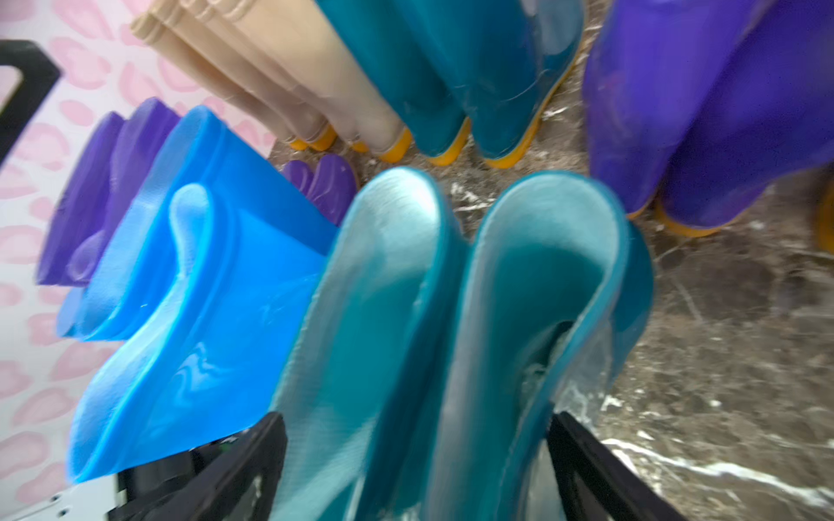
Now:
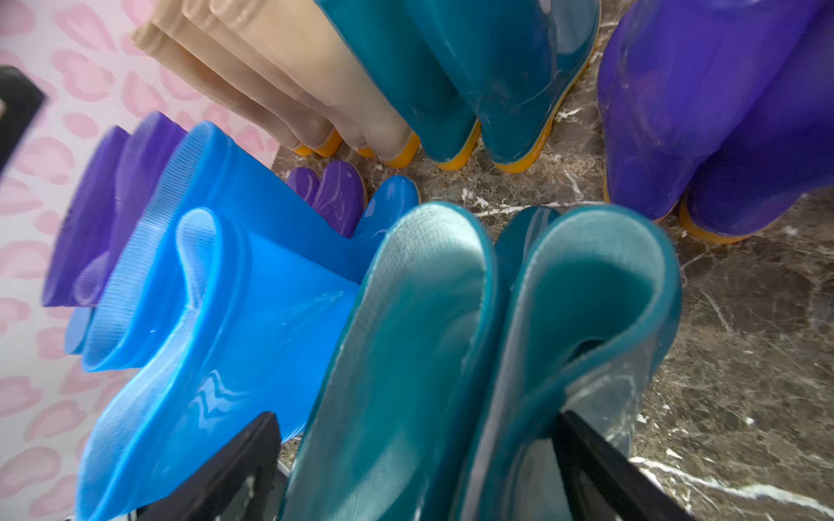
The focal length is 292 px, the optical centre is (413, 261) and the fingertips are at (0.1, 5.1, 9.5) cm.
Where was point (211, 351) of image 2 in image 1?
[196, 325]
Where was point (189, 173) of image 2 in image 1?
[183, 154]
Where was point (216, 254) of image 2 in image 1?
[206, 230]
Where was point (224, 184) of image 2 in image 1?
[217, 165]
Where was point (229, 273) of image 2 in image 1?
[218, 250]
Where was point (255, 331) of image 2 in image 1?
[240, 307]
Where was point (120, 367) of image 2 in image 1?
[112, 338]
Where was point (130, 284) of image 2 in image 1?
[124, 259]
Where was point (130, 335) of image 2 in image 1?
[121, 308]
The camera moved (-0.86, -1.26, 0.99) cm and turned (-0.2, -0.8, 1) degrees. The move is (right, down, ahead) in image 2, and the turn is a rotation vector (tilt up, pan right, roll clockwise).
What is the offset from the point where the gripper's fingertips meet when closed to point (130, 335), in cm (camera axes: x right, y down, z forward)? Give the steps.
Match in image 1: (121, 308)
Lens distortion: small
Corrected for the turn = (121, 308) rotated by (0.2, 0.8, -1) degrees = (130, 311)
Disparity in y = 311 − 335 = -24 px
Pixels from centre = 311 − 261 = 50 px
Depth = (focal length × move down − pixels from centre × move ahead) / disparity = (292 × (-1.26) − 50 × 0.99) / (-24) = (-367.92 − 49.5) / (-24) = -417.42 / (-24) = 17.4 cm
Right of the camera ≈ -17.0 cm
Down from the camera ≈ 4.1 cm
From the fingertips = (right, down, depth) − fingertips = (-17.0, 4.1, 17.4) − (0.1, 5.1, 9.5) = (-17.1, -1.0, 7.9) cm
Is that point where the fingertips would close? no
